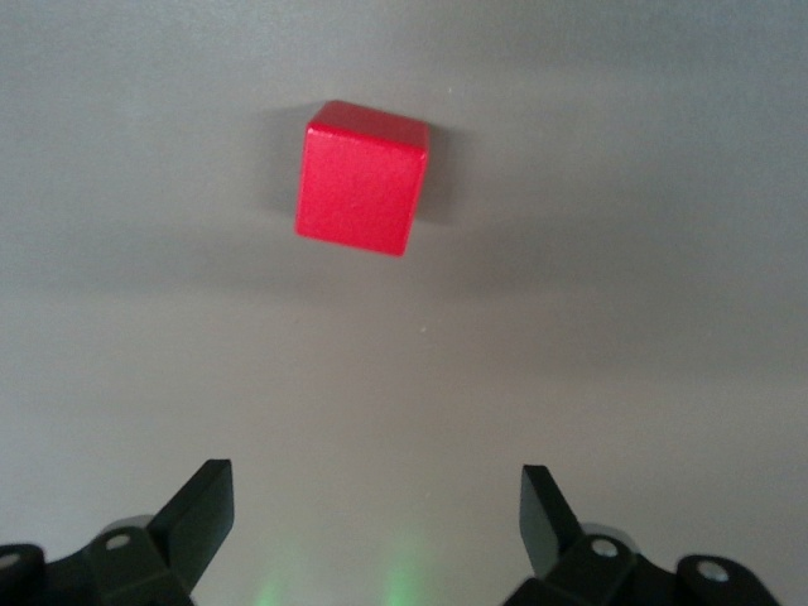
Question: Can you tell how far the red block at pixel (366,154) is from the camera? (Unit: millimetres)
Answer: about 204 mm

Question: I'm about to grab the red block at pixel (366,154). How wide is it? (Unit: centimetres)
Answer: about 5.1 cm

